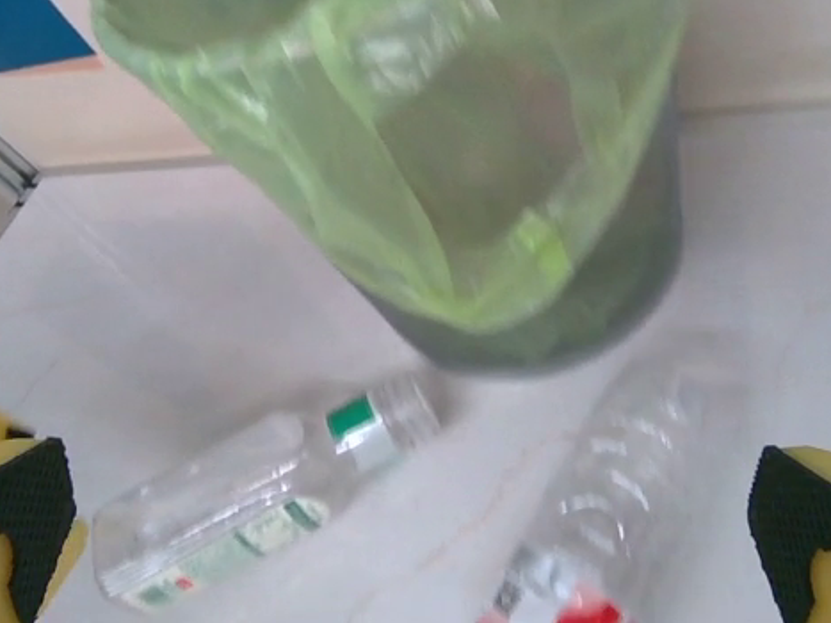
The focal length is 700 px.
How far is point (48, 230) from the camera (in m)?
0.74
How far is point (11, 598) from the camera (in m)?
0.08
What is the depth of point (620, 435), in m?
0.33
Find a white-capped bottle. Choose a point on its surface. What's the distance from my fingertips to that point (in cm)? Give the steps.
Where the fingertips would meet: at (410, 478), depth ≈ 9.4 cm
White-capped bottle: at (280, 477), depth ≈ 38.3 cm
Ahead = object depth - fingertip depth = 38.3 - 9.4 = 28.9 cm
Right of the fingertips ≈ -6.7 cm
Down from the fingertips ≈ 10.3 cm
Total distance = sqrt(ahead^2 + right^2 + down^2) = sqrt(28.9^2 + (-6.7)^2 + 10.3^2) = 31.4 cm
